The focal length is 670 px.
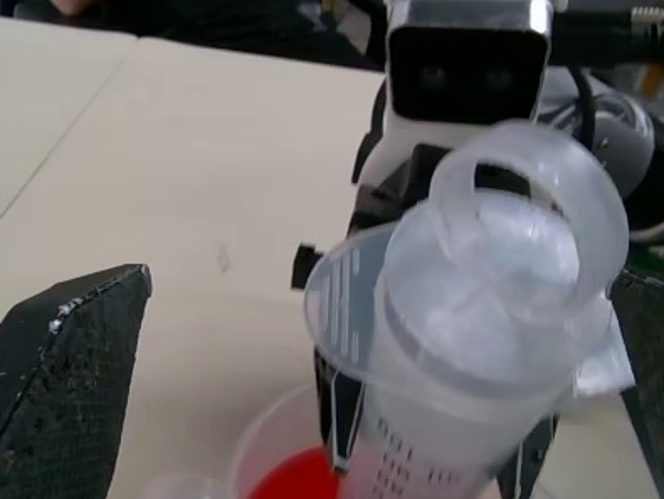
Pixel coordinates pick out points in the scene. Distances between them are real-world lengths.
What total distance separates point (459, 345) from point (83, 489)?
6.9 centimetres

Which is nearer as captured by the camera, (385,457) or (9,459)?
(9,459)

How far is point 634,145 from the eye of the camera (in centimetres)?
30.9

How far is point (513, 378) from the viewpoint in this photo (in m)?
0.120

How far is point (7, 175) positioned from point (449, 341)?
42.0 centimetres

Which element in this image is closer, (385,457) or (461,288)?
(461,288)

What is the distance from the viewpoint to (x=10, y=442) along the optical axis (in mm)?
61

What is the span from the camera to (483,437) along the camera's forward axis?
5.38 inches

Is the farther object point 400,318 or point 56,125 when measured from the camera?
point 56,125

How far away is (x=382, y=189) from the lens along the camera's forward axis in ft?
0.718

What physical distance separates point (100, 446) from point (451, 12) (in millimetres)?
135

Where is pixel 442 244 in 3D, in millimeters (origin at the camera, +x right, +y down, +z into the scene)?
(21, -1, 126)

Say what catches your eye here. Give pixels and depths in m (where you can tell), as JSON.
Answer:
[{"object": "ring-ended plunger", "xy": [526, 194]}, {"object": "syringe", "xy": [451, 390], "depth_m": 0.126}]

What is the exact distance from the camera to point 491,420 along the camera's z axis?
13.1 cm

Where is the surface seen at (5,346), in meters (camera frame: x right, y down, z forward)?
(-0.035, 0.010, 0.070)

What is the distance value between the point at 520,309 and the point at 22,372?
83 millimetres

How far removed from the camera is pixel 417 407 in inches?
5.29

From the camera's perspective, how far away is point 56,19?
0.974 meters
